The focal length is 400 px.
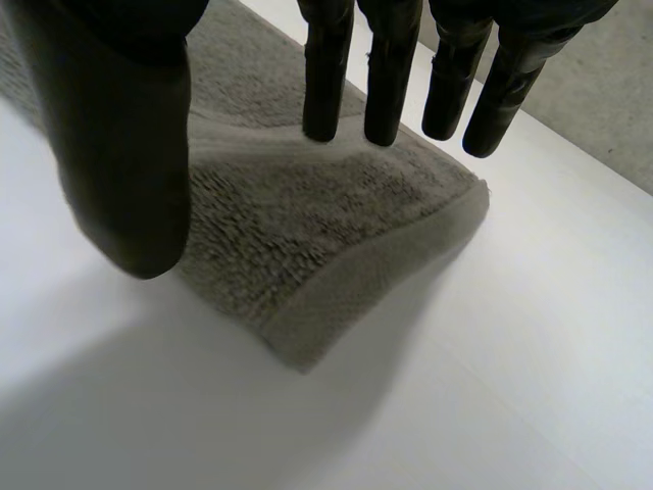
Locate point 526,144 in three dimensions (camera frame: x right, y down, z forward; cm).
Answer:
(24.4, -11.6, 47.8)

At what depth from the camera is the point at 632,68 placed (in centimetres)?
50.2

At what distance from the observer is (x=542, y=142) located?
1.653ft

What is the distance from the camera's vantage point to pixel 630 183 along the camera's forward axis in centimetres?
52.5

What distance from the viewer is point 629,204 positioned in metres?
0.466

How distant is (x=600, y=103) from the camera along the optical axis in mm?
531

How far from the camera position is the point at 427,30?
617mm

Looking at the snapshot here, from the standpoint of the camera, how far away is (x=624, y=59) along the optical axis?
0.502 m

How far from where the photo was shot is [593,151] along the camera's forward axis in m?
0.554

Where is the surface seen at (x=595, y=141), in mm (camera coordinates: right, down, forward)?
(375, -138, 548)

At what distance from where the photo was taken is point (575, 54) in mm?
528
